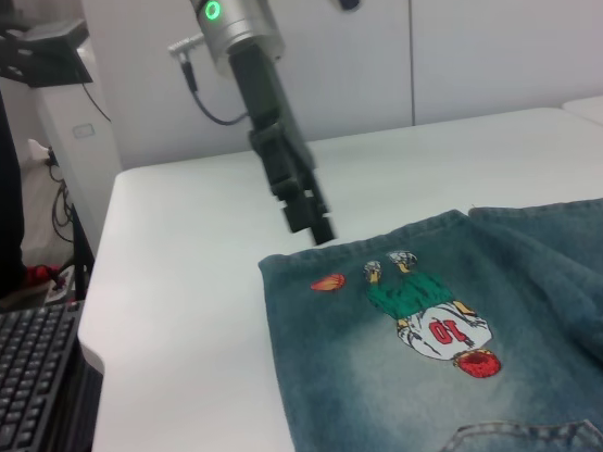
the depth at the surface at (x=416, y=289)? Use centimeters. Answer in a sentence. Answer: Its depth is about 50.1 cm.
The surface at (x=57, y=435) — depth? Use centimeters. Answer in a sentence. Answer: That's 70.0 cm.
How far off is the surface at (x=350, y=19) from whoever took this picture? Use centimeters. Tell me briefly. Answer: 81.6 cm.
